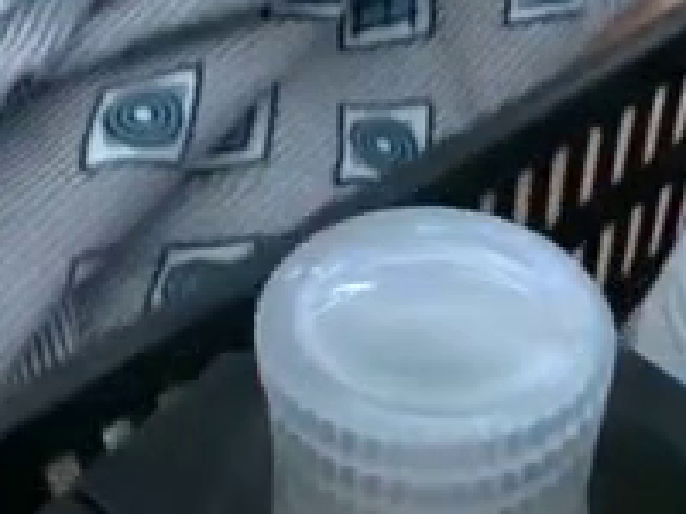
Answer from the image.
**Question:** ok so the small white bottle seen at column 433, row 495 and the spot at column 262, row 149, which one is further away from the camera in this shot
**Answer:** The spot at column 262, row 149

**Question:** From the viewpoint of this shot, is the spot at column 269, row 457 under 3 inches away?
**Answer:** No

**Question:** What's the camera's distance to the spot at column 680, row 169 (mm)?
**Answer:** About 172 millimetres

